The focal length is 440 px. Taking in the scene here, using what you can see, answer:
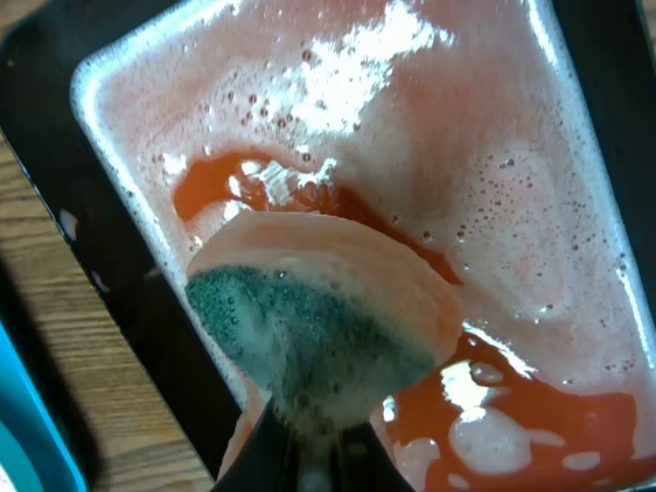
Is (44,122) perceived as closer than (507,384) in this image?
Yes

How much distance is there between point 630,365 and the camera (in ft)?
0.581

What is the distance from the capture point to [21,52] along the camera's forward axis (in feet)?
0.460

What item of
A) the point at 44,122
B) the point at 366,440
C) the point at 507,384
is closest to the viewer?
the point at 366,440

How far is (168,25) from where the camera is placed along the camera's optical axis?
0.525 feet

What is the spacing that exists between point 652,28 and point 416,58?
78mm

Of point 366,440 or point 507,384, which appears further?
point 507,384

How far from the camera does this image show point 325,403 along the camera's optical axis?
0.073m

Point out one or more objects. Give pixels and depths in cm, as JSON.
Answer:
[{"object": "black tray", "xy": [41, 163], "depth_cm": 15.3}, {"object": "sponge", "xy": [316, 328], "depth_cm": 7.6}]

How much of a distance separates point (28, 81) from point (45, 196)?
0.041m

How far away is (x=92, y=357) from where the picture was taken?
0.220 meters

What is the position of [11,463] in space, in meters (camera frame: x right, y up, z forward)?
(-0.159, -0.110, 0.216)

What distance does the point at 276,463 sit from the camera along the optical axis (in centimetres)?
6.3

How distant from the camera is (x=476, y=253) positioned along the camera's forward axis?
0.173 m

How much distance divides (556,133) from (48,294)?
0.763 ft

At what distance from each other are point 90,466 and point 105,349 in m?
0.079

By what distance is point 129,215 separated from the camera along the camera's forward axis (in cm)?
18.1

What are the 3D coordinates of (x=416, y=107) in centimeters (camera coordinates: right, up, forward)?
(3.2, 5.0, 16.0)
